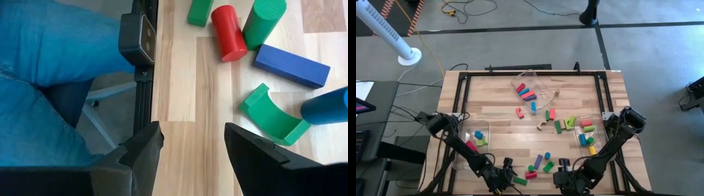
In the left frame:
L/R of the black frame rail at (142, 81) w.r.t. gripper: left
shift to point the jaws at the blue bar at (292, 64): 116 millimetres to the right; 22 millimetres up
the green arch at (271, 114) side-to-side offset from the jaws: 91 millimetres to the right
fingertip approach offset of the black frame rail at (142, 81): 125 millimetres
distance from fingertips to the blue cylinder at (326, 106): 134 millimetres
